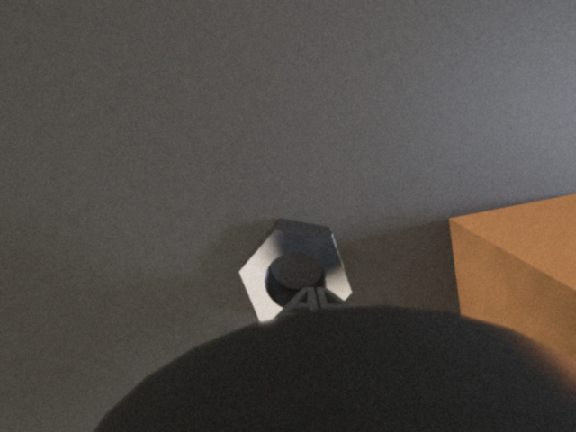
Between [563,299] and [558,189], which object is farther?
[558,189]

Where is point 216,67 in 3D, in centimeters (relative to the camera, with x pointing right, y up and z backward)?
(-2.9, 5.9, -13.6)

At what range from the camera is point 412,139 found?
13.8 centimetres

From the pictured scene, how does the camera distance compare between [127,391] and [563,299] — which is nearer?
[563,299]

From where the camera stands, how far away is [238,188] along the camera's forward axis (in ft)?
0.48

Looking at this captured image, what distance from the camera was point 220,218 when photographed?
150 millimetres

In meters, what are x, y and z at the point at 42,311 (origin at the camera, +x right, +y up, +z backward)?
(-0.119, -0.046, -0.165)

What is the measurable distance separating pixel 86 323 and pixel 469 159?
18.9cm

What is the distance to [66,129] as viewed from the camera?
0.14 meters

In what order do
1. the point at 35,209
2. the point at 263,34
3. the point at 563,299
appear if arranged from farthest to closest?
the point at 35,209 → the point at 263,34 → the point at 563,299

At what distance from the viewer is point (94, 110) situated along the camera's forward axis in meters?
0.14

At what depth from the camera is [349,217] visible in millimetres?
146

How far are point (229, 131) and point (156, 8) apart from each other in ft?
0.18

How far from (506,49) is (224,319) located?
161 mm

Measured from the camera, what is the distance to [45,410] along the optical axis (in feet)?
0.58

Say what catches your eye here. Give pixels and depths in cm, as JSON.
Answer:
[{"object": "nut", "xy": [283, 242], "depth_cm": 12.9}]

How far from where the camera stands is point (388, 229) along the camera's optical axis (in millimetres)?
147
